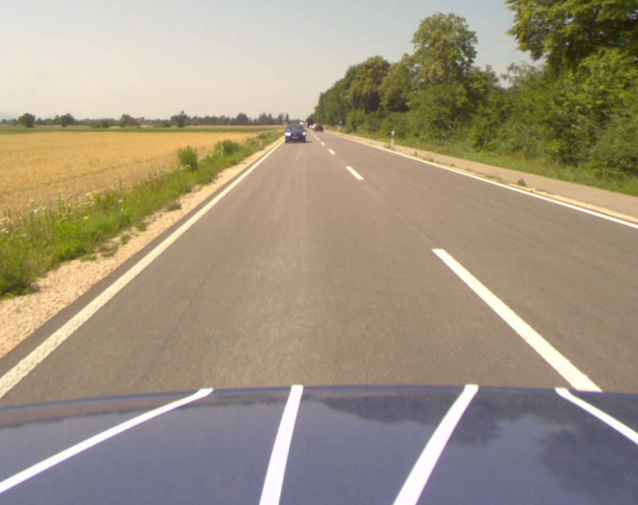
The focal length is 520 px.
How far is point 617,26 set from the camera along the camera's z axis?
1862cm

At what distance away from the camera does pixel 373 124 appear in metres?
69.3

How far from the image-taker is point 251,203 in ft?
35.9

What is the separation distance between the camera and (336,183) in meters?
14.1

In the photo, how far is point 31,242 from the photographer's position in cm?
761

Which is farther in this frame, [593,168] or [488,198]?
[593,168]

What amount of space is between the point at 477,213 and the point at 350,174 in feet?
22.2

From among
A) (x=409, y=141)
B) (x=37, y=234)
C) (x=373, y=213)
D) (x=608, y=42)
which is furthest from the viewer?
(x=409, y=141)

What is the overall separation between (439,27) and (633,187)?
40.8 m

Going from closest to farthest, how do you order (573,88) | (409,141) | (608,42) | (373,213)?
1. (373,213)
2. (573,88)
3. (608,42)
4. (409,141)

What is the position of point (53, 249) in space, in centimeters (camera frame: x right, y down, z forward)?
(-370, -6, 721)

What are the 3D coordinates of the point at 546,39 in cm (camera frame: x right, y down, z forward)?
(922, -855, 1984)

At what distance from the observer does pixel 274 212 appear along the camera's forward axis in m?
9.83

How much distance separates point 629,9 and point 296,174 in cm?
1305

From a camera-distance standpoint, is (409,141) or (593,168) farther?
(409,141)

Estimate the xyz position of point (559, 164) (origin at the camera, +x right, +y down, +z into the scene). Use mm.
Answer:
(9134, -3403, 19754)

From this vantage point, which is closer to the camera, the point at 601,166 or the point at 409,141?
the point at 601,166

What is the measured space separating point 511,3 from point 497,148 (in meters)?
7.27

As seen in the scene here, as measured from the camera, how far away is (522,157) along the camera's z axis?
72.6 feet

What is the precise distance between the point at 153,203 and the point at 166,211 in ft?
5.07

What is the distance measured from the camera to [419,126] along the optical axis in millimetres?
41489

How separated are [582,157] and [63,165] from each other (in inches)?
802

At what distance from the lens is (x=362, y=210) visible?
976 centimetres
